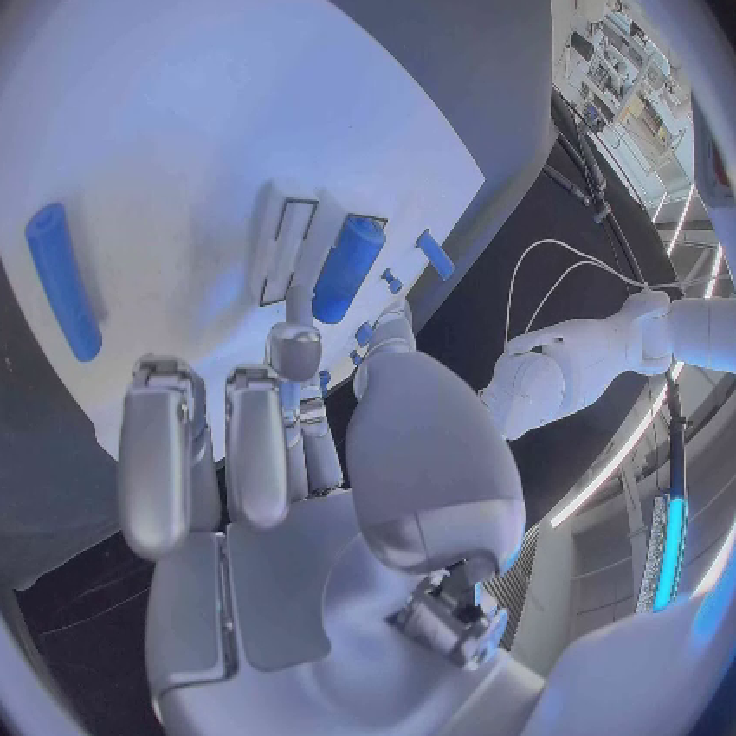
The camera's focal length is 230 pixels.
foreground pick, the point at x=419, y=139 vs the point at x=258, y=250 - the point at x=258, y=250
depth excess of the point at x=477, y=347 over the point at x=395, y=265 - 18.4 inches
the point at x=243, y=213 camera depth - 3.3 inches
